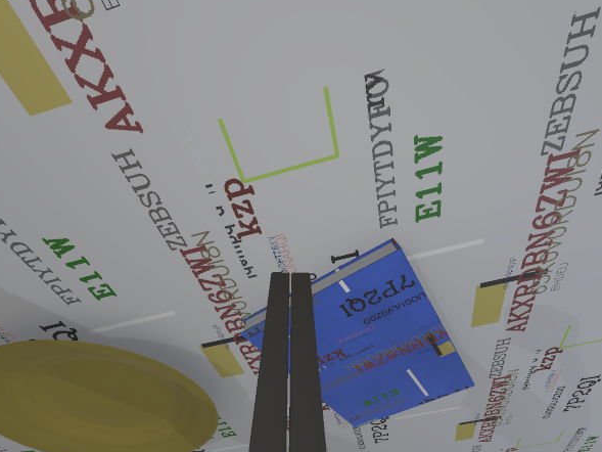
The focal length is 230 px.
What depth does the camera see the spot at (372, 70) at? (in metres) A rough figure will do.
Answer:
0.11 metres, roughly.
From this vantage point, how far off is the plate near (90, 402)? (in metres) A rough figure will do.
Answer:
It's roughly 0.21 metres from the lens.
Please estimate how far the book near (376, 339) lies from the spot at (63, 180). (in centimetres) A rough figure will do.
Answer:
Approximately 22 centimetres.
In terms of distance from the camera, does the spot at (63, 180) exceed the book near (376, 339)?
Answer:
no
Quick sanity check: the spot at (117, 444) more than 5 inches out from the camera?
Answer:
yes
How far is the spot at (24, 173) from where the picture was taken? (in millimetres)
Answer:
Depth: 120 millimetres.
